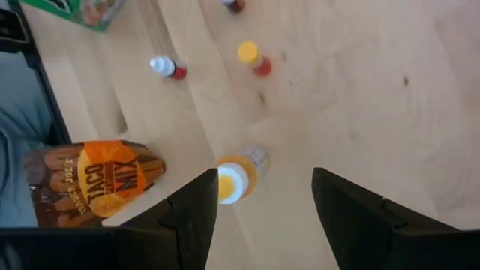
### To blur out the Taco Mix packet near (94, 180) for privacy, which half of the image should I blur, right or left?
left

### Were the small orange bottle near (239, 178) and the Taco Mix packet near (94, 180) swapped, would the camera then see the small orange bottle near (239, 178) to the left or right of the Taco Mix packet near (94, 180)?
left

